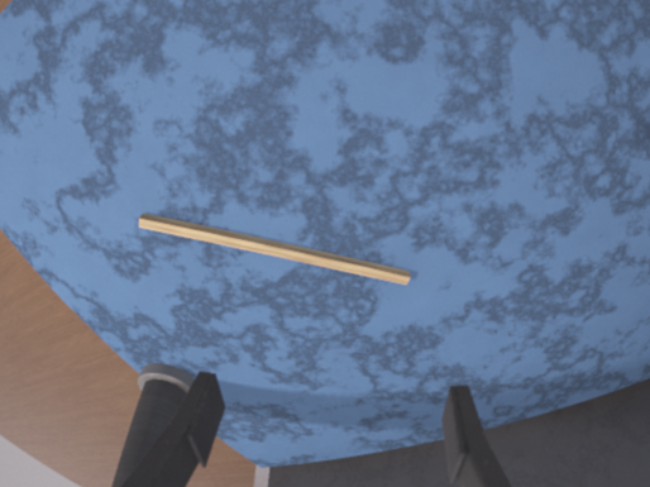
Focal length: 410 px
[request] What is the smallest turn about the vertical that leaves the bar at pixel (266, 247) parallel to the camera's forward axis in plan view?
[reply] 81°
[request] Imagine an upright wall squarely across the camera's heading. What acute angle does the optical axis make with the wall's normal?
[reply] 53°
